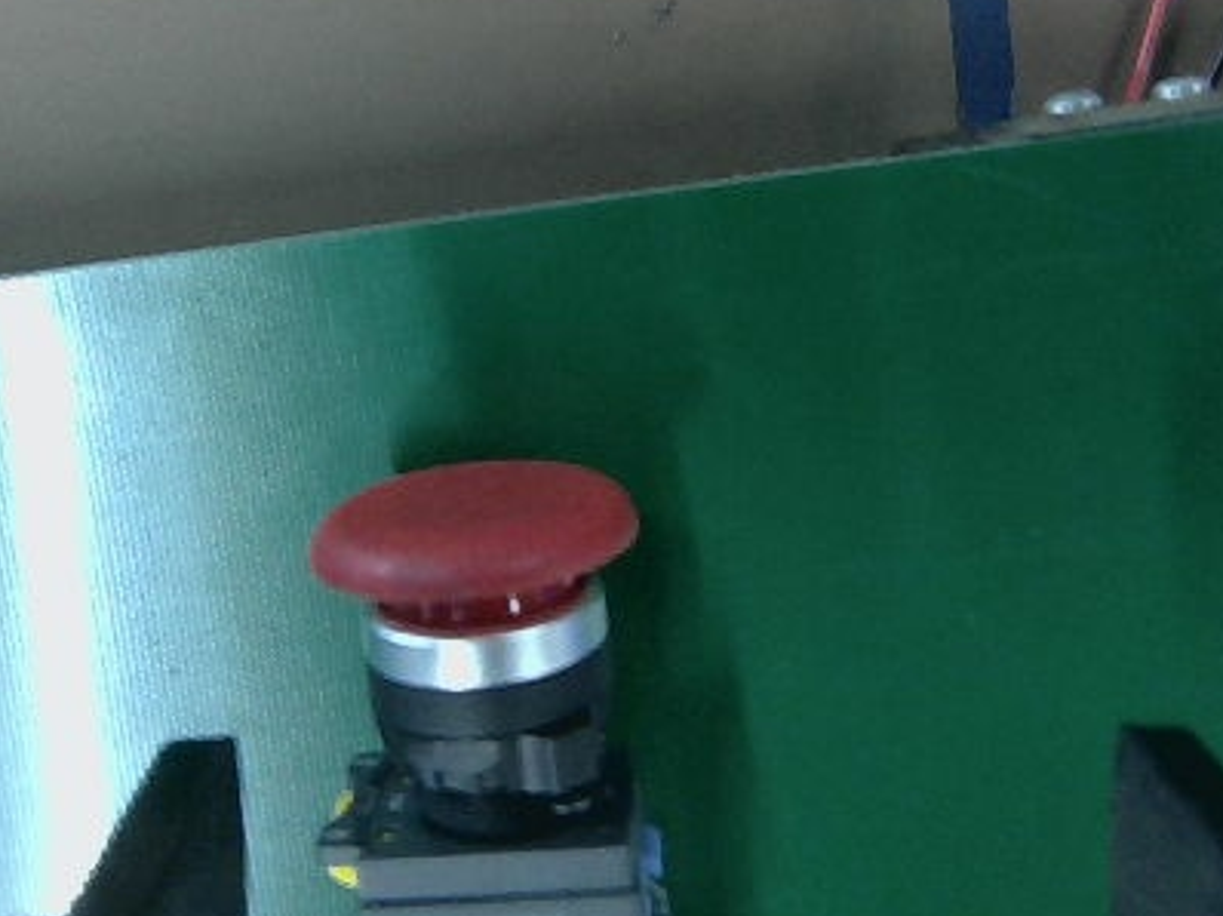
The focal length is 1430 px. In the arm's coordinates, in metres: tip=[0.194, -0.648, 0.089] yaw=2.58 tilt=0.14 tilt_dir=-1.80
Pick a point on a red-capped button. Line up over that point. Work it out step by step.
Red-capped button: pixel (505, 527)
Spot straight below the gripper: (662, 687)
Error right in the picture ≈ -0.019 m
Error up in the picture ≈ 0.025 m
Picture right, in the arm's axes = (cos(yaw), sin(yaw)) = (cos(2.58), sin(2.58)) = (-0.846, 0.533)
Picture up, in the arm's axes = (-sin(yaw), cos(yaw)) = (-0.533, -0.846)
Move = error right × picture right + error up × picture up = -0.019 × (-0.846, 0.533) + 0.025 × (-0.533, -0.846) = (0.003, -0.031) m
Target = tip + move = (0.194, -0.648) + (0.003, -0.031) = (0.197, -0.679) m
Length of the move = √(0.003² + (-0.031)²) = 0.031 m
Lined up before moving (within 0.02 m)? 0.031 ≥ 0.02, so no
